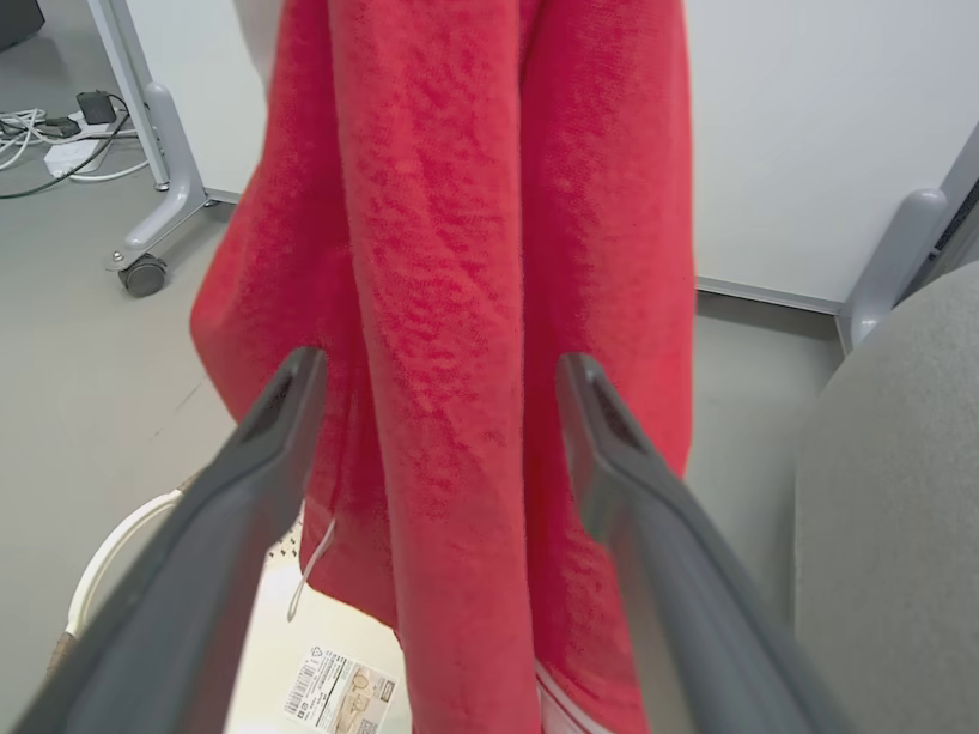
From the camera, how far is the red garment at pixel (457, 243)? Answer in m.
It's about 0.091 m away.
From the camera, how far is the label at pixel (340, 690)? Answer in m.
It's about 0.484 m away.
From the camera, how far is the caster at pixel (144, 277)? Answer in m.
It's about 0.851 m away.
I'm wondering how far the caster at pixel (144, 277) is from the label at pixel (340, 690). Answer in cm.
Around 63.7 cm.
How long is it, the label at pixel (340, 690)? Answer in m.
Somewhere around 0.081 m.
